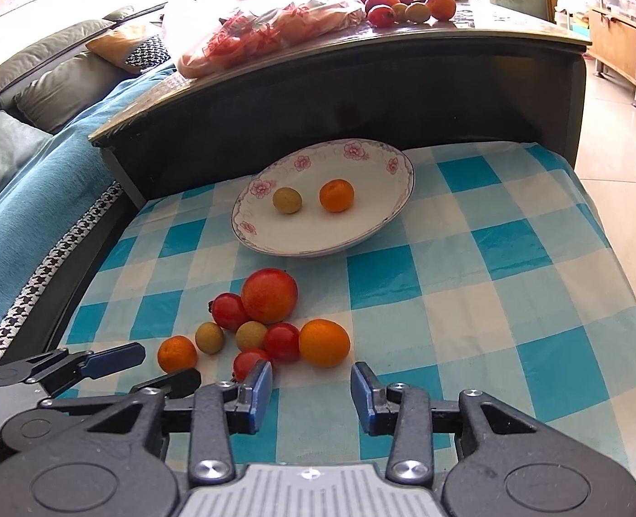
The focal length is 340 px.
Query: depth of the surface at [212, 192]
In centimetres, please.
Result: 44.6 cm
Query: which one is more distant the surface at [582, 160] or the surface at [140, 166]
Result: The surface at [582, 160]
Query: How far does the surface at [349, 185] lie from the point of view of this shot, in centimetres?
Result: 32.5 cm
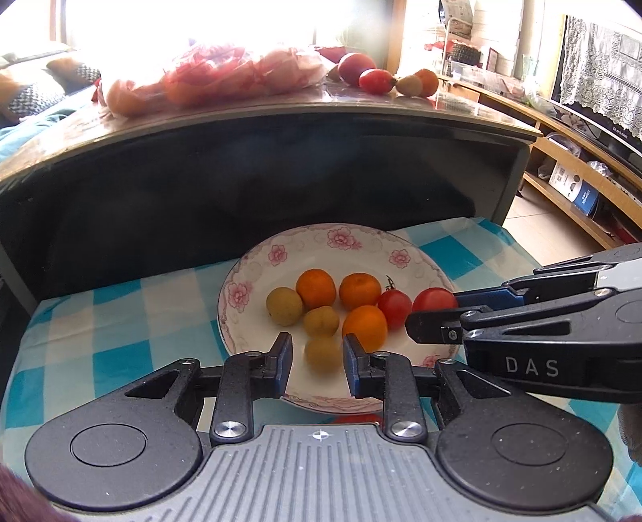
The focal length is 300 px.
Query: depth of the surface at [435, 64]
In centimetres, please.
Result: 153.0 cm
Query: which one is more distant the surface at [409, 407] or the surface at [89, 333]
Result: The surface at [89, 333]
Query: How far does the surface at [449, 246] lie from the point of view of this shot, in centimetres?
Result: 32.5 cm
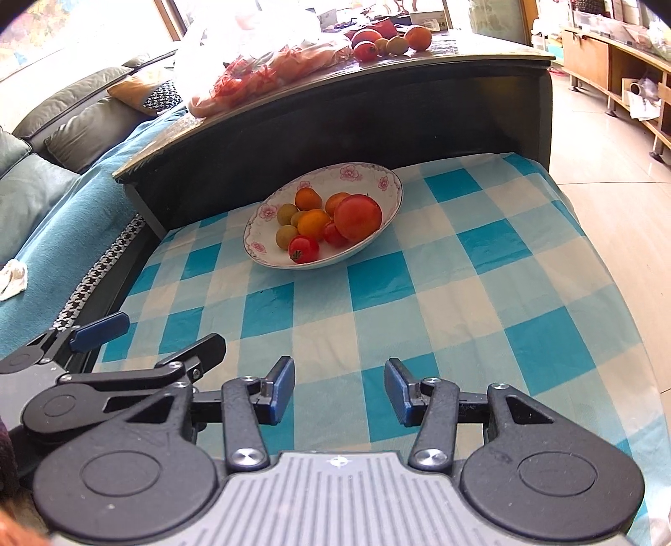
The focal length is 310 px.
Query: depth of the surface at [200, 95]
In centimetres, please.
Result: 33.1 cm
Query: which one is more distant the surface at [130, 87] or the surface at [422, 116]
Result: The surface at [130, 87]
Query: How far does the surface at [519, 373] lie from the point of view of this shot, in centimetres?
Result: 18.8 cm
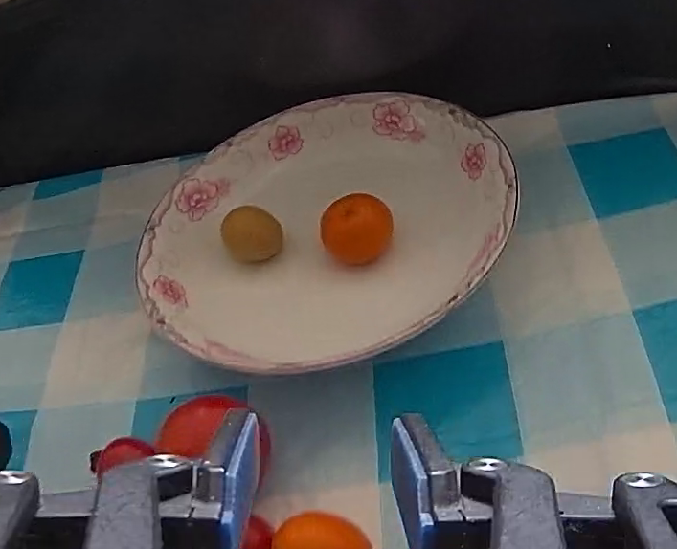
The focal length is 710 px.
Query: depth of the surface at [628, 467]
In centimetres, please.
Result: 24.0 cm
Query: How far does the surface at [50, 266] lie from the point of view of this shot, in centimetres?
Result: 41.1 cm
